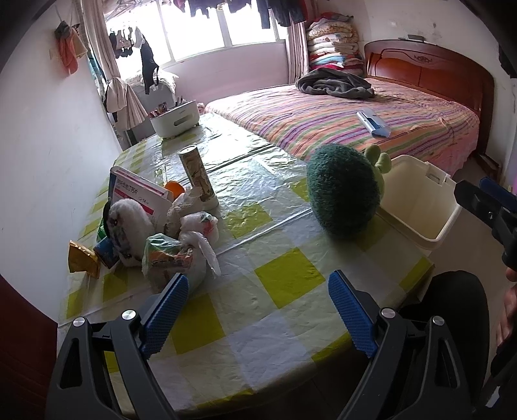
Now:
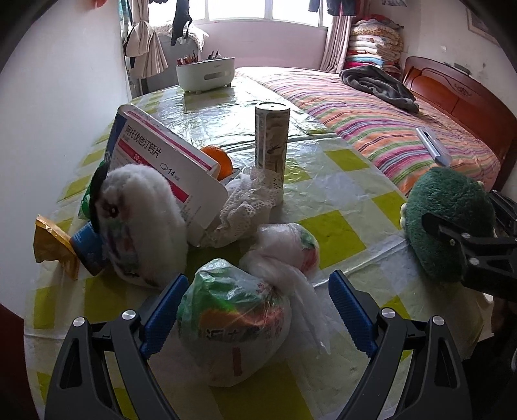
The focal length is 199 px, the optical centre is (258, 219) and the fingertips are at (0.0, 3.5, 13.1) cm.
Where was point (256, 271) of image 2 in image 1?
[181, 238]
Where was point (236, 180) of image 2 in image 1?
[178, 197]
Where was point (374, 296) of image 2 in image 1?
[273, 250]
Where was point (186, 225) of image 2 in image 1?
[153, 225]
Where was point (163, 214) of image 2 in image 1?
[138, 219]
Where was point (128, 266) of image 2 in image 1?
[125, 250]
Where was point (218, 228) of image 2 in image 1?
[167, 223]
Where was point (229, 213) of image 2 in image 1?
[170, 214]
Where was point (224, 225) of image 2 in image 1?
[170, 221]
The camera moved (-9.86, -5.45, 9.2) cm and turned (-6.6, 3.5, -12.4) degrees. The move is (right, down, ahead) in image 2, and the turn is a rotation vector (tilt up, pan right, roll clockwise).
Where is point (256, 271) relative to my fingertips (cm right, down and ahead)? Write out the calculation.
Match in image 1: (181, 238)
Lens distortion: too large to triangulate
Estimated depth: about 11.8 cm
Right of the camera = (x - centre x) * depth / focal length = (256 - 258) * 11.8 / 199 = -0.1 cm
Down from the camera = (y - centre y) * depth / focal length = (271 - 219) * 11.8 / 199 = 3.1 cm
From the fingertips = (right, down, depth) - fingertips = (-0.1, 3.1, 11.8) - (0.0, 3.5, 13.1) = (-0.1, -0.4, -1.3) cm
Would the fingertips close on that exact spot? yes
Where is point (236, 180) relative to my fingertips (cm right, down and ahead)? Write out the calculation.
Match in image 1: (178, 197)
Lens distortion: too large to triangulate
Estimated depth: about 15.8 cm
Right of the camera = (x - centre x) * depth / focal length = (236 - 258) * 15.8 / 199 = -1.7 cm
Down from the camera = (y - centre y) * depth / focal length = (180 - 219) * 15.8 / 199 = -3.1 cm
From the fingertips = (right, down, depth) - fingertips = (-1.7, -3.1, 15.8) - (0.0, 3.5, 13.1) = (-1.7, -6.6, 2.7) cm
Would the fingertips close on that exact spot? no
